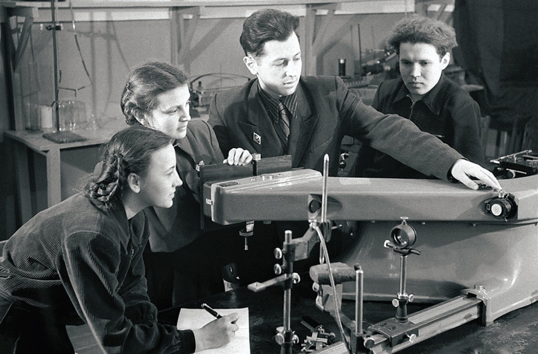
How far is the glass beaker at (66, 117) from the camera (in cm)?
346.3
